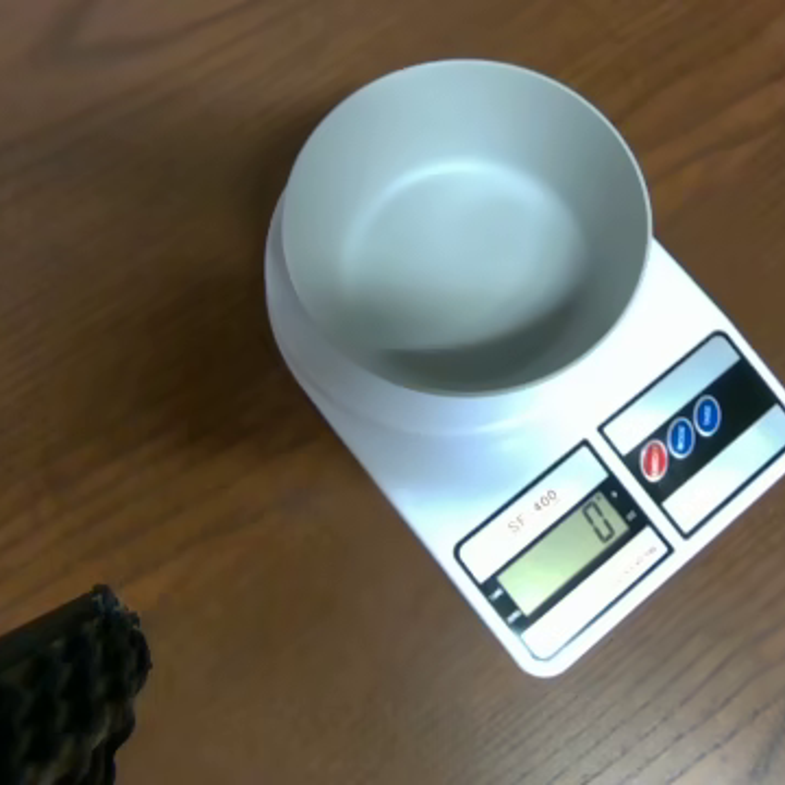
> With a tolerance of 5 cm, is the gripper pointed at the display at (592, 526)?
No.
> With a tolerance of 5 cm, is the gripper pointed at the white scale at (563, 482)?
No.
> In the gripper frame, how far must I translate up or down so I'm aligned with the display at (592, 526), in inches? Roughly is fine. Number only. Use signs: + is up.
-4
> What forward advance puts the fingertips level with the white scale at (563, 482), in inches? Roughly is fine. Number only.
6
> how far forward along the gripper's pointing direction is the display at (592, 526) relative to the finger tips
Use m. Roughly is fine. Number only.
0.15
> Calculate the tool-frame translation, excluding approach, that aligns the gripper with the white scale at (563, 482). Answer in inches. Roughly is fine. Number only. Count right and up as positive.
(1, -3)
